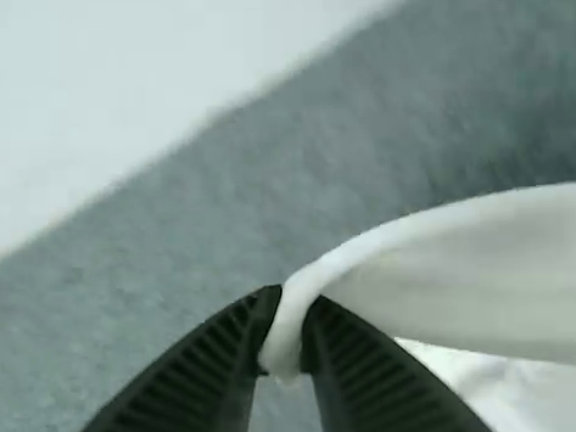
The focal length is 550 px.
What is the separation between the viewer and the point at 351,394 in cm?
9.6

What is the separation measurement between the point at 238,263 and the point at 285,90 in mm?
141

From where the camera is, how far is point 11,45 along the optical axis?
0.367 meters

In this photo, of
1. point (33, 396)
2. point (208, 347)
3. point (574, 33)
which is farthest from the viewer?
point (33, 396)

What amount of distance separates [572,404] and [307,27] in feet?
1.009

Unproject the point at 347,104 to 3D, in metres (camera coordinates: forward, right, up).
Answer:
(0.404, 0.044, 0.083)

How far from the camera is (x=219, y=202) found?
0.430 metres

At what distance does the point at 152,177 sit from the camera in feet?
1.535

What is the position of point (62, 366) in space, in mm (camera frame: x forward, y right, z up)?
(451, -178, -120)

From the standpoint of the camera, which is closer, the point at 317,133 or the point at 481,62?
the point at 481,62

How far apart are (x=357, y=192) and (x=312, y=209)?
0.035 metres

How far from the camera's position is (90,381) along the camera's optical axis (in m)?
0.435

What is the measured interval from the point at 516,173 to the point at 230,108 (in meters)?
0.230

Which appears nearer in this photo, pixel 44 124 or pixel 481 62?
pixel 481 62

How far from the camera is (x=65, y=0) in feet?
1.159

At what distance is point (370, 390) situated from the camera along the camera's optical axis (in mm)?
96

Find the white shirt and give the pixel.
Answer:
[516, 267]

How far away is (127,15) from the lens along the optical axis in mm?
373
